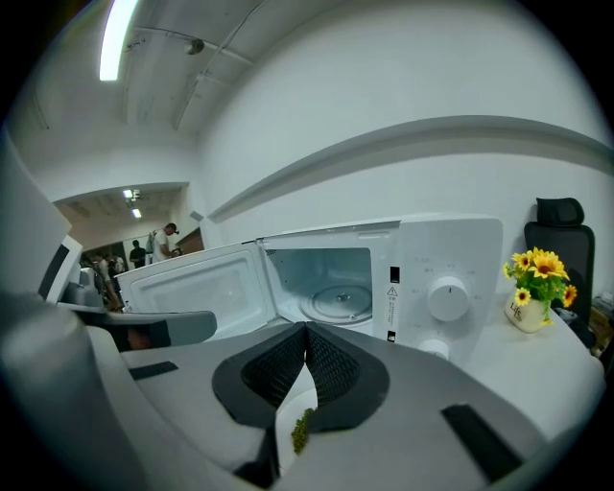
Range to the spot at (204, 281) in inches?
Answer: About 11.6 inches.
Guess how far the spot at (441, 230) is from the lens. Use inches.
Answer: That's 3.9 inches.
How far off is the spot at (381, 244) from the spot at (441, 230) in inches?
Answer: Somewhere around 3.1 inches.
